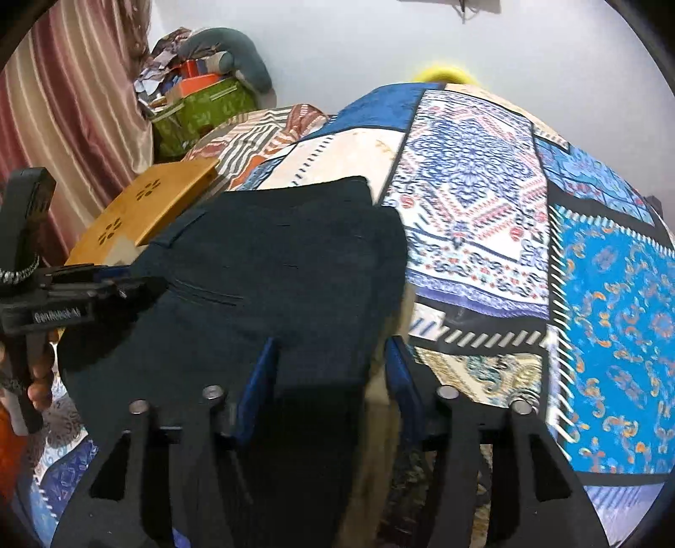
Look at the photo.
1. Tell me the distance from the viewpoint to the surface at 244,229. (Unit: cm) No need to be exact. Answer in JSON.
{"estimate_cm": 21}
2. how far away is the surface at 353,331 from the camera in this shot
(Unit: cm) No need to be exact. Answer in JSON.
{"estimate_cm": 14}
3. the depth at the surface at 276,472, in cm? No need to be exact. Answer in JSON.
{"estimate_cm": 10}
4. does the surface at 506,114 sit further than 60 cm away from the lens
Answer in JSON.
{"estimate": false}
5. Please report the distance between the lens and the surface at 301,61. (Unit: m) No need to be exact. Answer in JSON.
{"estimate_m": 0.93}
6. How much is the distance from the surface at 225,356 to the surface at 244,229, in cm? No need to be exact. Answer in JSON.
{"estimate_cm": 11}
